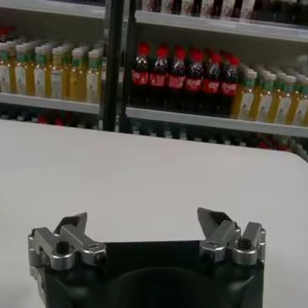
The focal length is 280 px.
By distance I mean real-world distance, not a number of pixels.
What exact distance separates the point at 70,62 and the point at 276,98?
832 millimetres

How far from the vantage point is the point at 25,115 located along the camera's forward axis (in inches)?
51.03

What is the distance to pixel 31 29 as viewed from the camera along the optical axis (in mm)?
1292

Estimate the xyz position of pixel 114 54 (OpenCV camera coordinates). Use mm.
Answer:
(-137, -347, 961)

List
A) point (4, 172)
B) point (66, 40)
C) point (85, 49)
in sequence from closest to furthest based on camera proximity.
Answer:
point (4, 172) < point (85, 49) < point (66, 40)

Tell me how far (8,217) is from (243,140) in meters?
1.186

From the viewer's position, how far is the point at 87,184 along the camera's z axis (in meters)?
0.419

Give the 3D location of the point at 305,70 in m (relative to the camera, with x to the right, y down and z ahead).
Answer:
(0.692, -0.387, 1.317)

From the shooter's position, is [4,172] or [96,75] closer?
[4,172]

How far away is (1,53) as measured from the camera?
105.4 centimetres

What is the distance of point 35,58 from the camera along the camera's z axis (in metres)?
1.075

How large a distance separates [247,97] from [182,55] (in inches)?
11.93

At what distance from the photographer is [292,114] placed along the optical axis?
114.2cm

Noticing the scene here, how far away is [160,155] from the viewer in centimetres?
54.9

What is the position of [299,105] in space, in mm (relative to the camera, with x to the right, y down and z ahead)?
(566, -191, 1118)

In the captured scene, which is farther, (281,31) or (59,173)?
(281,31)

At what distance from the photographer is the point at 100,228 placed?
0.331 m

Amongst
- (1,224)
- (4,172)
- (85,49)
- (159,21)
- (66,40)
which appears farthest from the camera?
(66,40)

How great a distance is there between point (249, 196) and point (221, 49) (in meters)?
1.017

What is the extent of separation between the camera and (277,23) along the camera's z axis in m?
1.056

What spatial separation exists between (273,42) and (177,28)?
45.2 cm

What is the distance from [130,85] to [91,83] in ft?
0.502

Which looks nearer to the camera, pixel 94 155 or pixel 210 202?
pixel 210 202
